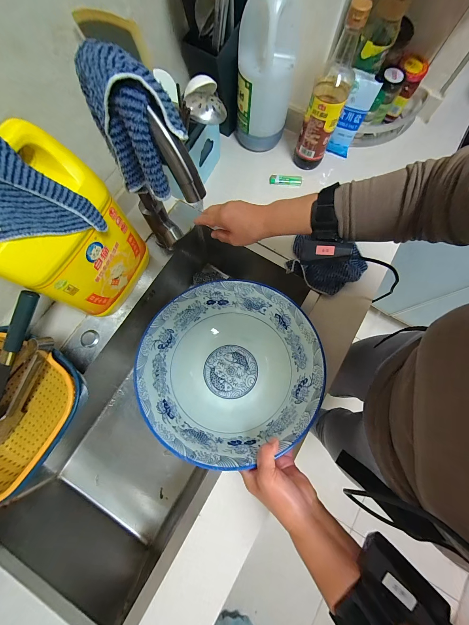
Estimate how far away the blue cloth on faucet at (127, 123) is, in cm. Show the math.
Endpoints: (89, 39), (167, 199)
Actual size ≈ 17.1 cm
Size in the image = √((167 - 89)² + (199 - 39)²) = 178 px
Focal length ≈ 240 px
Distance from the camera = focal length × actual size / size in the image = 240 × 17.1 / 178 = 23.1 cm
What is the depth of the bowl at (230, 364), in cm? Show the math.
Endpoints: (133, 374), (326, 374)
Actual size ≈ 34.8 cm
Size in the image = 326 - 133 = 193 px
Distance from the camera = focal length × actual size / size in the image = 240 × 34.8 / 193 = 43.3 cm
